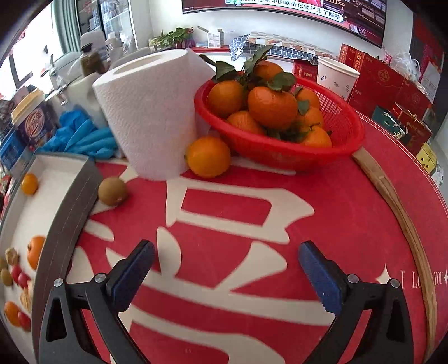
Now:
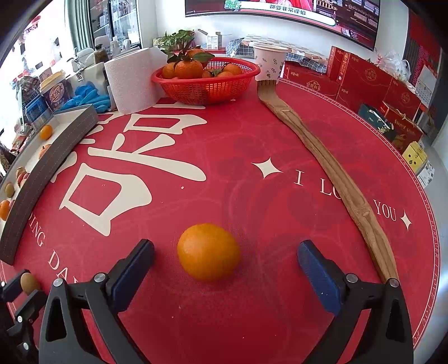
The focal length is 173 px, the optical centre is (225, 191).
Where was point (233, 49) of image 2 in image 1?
[238, 47]
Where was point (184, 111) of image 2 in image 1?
[265, 179]
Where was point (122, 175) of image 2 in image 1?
[216, 335]
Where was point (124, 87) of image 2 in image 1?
[149, 132]
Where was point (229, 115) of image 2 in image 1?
[333, 191]
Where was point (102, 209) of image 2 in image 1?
out of view
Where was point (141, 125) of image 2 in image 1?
[199, 212]
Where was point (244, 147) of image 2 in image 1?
[364, 256]
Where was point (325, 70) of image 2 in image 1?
hidden
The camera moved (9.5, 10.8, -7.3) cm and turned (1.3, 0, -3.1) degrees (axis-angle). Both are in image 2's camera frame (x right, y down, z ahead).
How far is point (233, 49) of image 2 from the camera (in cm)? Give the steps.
Same point in image 1: (238, 47)
Lens distortion: too large to triangulate
Estimated depth ≈ 108.7 cm
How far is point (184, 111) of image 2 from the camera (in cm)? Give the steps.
Same point in image 1: (265, 179)
Lens distortion: too large to triangulate
Estimated depth ≈ 22.0 cm
